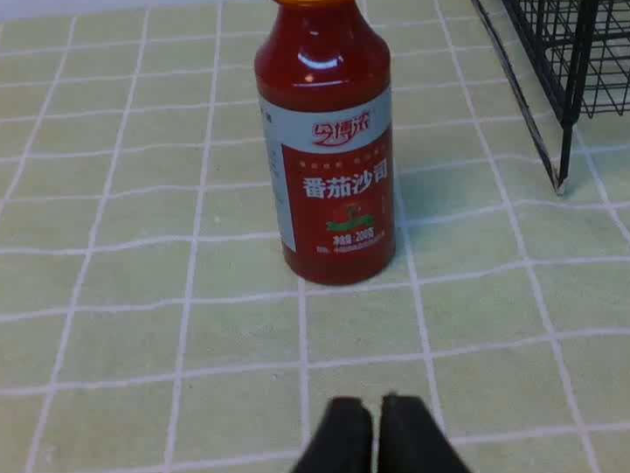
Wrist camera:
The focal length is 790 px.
As seen in the photo, which lies farther from the camera: the small red-sauce seasoning bottle seen at column 327, row 121 or the spot at column 188, row 86? Reply in plain English.
The farther one is the spot at column 188, row 86.
I need to know which of the spot at column 359, row 472 and the spot at column 219, row 455 is farther from the camera. Reply in plain English.
Farther: the spot at column 219, row 455
The spot at column 575, row 330 closer than 0.4 m to the lens?
Yep.
What's the distance to the spot at column 447, row 350 from the camera position? In m, please. Reply in plain English.
Close to 0.30 m.
Find the depth of the spot at column 201, row 62. In m, please. Reply in plain English.
It's about 0.49 m away.
How far from the camera would you say the spot at column 214, row 123 is? In m, please. Reply in plain English.
0.44 m.
